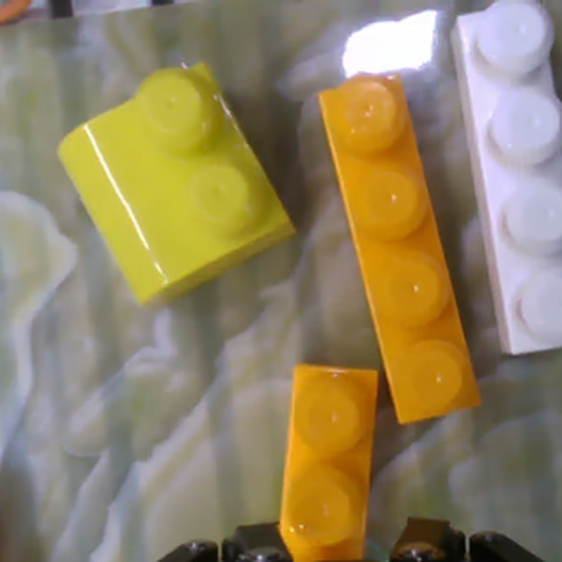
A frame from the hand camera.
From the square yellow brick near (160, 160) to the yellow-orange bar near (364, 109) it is 72mm.
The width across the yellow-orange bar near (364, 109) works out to 30mm.
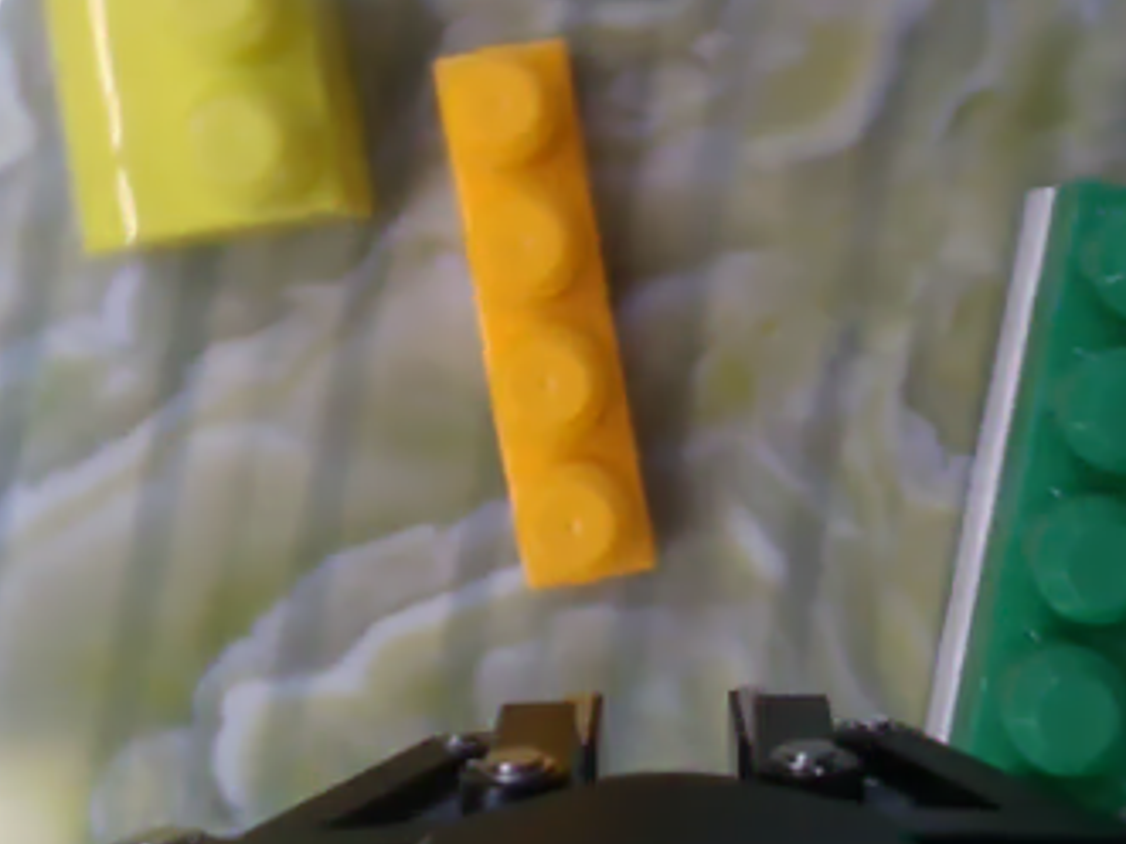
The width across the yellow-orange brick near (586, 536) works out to 29mm.
